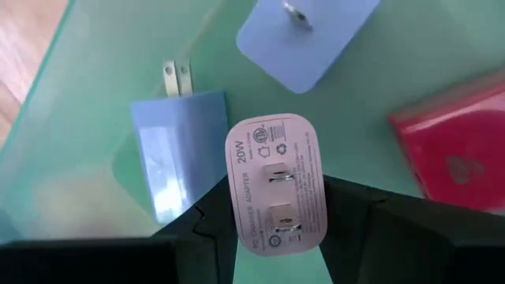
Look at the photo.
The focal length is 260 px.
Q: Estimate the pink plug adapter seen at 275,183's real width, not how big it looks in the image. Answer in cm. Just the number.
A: 2.9
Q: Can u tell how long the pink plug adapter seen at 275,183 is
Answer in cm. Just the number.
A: 4.4
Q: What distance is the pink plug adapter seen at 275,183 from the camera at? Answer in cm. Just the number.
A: 8.1
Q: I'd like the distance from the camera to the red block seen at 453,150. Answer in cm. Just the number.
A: 9.2
